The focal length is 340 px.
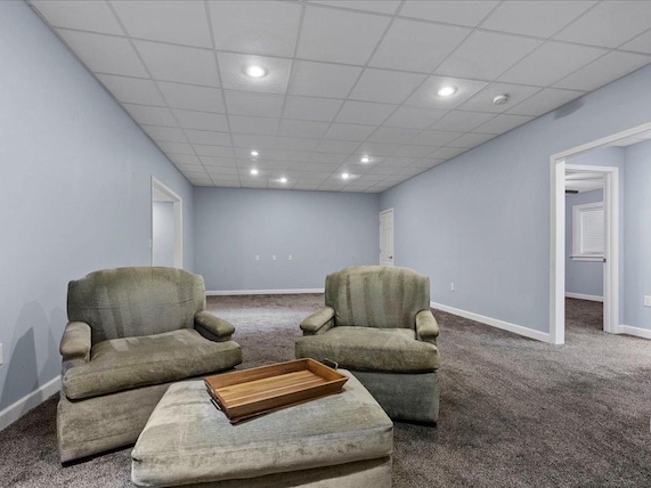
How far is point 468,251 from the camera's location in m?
5.20

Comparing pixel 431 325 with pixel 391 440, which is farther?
pixel 431 325

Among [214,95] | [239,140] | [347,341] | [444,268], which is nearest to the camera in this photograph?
[347,341]

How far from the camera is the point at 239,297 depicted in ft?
24.9

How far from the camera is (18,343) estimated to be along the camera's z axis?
2048 mm

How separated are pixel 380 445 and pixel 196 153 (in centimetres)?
507

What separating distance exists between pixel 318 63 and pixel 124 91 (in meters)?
1.94

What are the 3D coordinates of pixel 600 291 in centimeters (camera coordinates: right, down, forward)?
(579, 100, 708)

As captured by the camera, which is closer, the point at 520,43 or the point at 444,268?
the point at 520,43

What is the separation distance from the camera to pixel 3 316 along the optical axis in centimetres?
192

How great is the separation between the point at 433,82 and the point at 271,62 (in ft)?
4.81

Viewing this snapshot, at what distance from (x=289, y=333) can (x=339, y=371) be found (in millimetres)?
2677

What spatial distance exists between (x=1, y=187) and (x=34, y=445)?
1.41m

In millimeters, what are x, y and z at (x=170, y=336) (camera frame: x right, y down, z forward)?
(-1012, 606, 2190)

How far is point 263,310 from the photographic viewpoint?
5877 mm

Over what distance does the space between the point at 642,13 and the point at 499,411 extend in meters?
2.73

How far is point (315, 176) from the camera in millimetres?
6785

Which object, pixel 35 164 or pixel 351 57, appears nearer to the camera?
pixel 35 164

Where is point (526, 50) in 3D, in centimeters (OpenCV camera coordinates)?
(154, -148, 258)

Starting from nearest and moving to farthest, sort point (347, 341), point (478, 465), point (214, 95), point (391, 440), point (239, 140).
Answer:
point (391, 440) → point (478, 465) → point (347, 341) → point (214, 95) → point (239, 140)

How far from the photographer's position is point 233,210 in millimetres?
8020

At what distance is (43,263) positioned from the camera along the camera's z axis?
2.28 m

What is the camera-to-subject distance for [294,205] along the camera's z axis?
8327 mm
